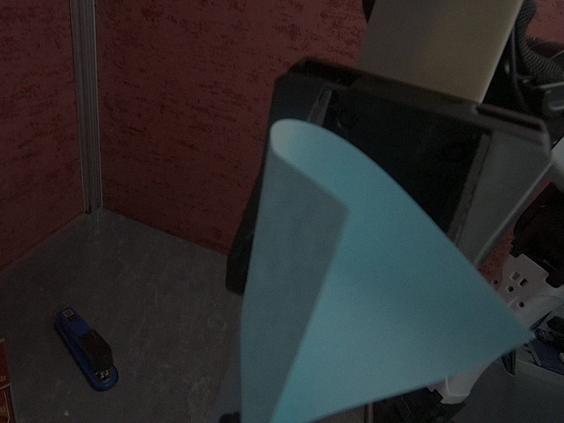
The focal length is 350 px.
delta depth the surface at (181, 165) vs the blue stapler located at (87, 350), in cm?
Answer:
The surface at (181, 165) sits 31.1 cm further back.
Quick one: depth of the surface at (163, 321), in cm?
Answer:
That's 63.4 cm.
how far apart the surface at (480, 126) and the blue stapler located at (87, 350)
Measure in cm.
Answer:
Around 55.9 cm, point to point.
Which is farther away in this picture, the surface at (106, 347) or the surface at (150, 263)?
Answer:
The more distant is the surface at (150, 263).
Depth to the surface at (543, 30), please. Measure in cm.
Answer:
Close to 59.6 cm.
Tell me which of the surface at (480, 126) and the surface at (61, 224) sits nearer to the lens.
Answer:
That's the surface at (480, 126).
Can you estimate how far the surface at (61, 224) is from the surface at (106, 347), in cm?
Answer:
Close to 42.9 cm.
